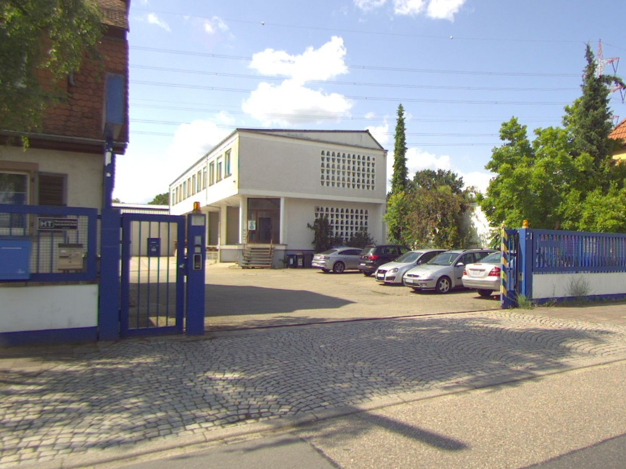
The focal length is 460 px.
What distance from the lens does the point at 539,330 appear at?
799 cm

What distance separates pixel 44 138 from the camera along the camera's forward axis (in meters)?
10.6

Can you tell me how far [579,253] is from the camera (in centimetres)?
1224

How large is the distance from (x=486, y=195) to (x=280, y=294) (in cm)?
1052

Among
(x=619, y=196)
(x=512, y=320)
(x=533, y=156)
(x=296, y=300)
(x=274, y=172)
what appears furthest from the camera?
(x=274, y=172)

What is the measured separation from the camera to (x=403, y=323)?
8586 mm

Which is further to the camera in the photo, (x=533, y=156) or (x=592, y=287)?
(x=533, y=156)

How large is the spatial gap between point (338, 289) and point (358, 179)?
59.4 feet

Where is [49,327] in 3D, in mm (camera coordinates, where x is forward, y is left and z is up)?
(6995, 3720, -1275)

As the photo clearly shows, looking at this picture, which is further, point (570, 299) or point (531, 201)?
point (531, 201)

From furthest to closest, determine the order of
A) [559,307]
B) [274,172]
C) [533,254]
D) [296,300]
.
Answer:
[274,172], [296,300], [533,254], [559,307]

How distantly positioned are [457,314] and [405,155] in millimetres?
23848

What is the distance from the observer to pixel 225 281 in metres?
19.2

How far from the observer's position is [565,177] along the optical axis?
1821cm

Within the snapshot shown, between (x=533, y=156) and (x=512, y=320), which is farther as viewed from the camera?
(x=533, y=156)

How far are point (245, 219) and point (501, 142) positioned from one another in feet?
58.7

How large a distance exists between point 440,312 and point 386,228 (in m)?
24.4

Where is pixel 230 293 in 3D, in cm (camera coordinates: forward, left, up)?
(1508, 258, -179)

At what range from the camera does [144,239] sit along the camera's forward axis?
7.87 metres

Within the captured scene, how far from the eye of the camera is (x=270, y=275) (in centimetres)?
2222

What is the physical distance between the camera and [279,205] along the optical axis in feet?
102

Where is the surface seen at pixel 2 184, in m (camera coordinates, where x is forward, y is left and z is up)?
(13.39, 8.27, 1.27)

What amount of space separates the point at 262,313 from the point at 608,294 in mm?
9724
